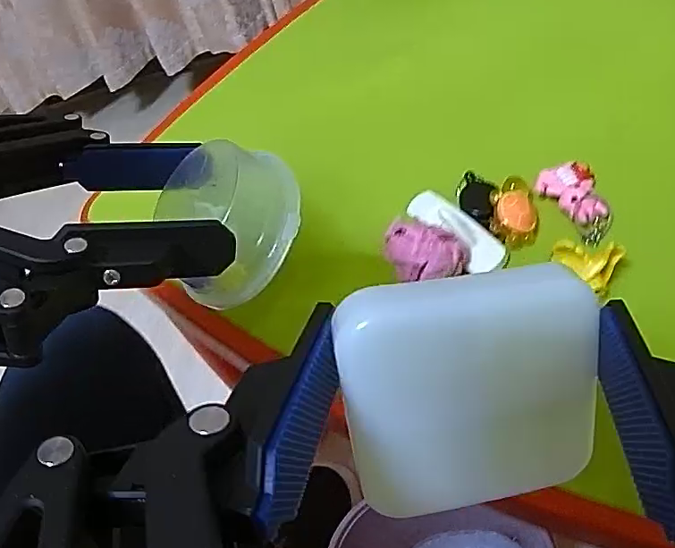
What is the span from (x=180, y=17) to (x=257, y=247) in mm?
1307

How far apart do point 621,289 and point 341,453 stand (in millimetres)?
558

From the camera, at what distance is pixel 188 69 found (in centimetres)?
141.4

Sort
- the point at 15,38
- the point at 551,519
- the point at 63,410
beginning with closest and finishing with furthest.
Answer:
the point at 551,519, the point at 63,410, the point at 15,38

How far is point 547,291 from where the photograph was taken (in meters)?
0.104

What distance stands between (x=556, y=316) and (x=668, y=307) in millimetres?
176

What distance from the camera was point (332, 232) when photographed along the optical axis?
33.8 cm

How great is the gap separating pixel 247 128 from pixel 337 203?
0.133 m

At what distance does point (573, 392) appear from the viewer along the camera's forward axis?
0.358ft

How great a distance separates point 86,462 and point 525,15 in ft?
1.567

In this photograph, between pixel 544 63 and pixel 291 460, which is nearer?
pixel 291 460

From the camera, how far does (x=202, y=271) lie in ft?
0.544

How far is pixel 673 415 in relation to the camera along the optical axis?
0.074m

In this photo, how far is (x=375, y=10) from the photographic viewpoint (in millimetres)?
504

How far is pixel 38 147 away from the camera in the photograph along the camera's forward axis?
0.186 meters

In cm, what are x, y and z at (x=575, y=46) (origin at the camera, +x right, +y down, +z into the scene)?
(18.5, -18.0, 37.9)

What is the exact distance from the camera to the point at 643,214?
10.68 inches

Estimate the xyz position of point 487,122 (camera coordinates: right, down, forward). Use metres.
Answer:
(0.102, -0.104, 0.355)

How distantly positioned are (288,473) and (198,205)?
5.02 inches

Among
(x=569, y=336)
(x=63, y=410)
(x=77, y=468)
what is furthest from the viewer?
(x=63, y=410)

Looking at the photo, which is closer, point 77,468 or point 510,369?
point 77,468

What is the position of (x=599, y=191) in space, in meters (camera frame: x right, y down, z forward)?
(0.151, -0.045, 0.290)

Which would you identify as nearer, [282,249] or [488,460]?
[488,460]
